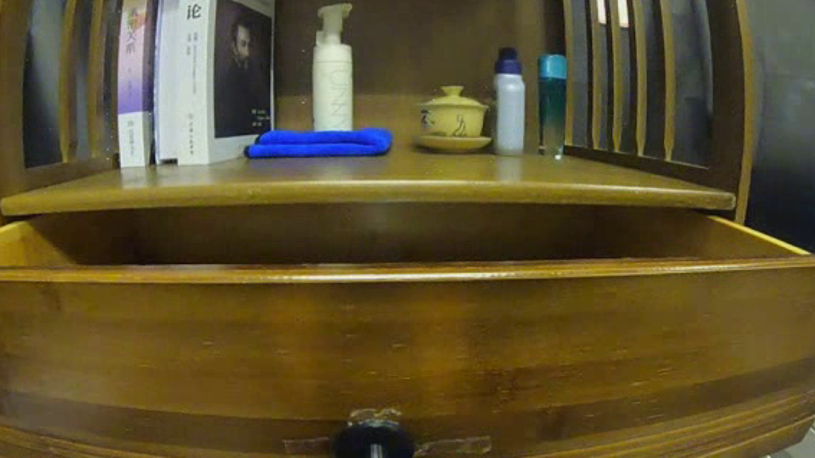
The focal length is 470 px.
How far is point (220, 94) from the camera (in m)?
0.400
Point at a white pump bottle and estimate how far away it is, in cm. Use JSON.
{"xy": [328, 50], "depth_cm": 44.8}
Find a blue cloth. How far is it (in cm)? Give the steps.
Position in the image: (367, 141)
Opposite edges: (253, 144), (391, 141)
Span in pixels = sqrt((391 - 253)**2 + (144 - 141)**2) = 138 px
Real span ~ 13.4 cm
Distance = focal length * real span / span in pixels = 470 * 13.4 / 138 = 45.6 cm
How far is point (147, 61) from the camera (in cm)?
38.7
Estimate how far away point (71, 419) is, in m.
0.145
